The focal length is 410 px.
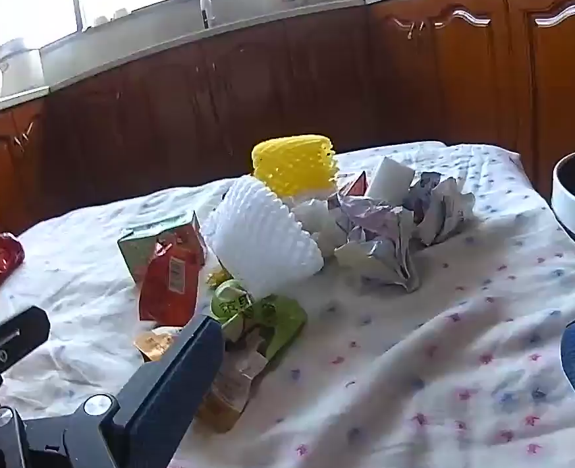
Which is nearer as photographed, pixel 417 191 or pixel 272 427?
pixel 272 427

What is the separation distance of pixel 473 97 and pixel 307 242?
3.167 feet

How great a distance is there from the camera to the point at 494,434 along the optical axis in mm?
158

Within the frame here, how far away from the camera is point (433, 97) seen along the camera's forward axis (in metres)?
1.213

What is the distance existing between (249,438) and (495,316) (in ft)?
0.532

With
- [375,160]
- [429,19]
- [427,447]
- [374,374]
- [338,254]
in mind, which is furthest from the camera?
[429,19]

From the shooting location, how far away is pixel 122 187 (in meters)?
1.648

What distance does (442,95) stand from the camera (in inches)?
45.50

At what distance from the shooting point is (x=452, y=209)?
29.9 cm

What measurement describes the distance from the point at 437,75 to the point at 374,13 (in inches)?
19.96

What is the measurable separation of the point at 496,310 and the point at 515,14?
2.656 feet

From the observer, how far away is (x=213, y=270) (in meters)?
0.377

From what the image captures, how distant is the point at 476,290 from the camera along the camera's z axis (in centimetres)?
24.8

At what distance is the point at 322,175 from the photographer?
0.374m

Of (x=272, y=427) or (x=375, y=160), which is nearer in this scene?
(x=272, y=427)

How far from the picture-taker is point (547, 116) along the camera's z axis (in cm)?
73.4

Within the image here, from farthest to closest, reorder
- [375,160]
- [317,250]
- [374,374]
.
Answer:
[375,160]
[317,250]
[374,374]

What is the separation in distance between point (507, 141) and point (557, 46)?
33.0 centimetres

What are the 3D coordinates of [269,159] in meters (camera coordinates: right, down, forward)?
(-0.018, -0.069, 0.377)

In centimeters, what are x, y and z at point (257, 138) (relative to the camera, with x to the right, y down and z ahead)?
(-13.2, -39.1, 166.9)

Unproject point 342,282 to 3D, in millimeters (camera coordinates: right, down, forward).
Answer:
(41, 37, 309)

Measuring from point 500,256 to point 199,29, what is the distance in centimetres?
206.5

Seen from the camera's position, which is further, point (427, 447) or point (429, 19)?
point (429, 19)
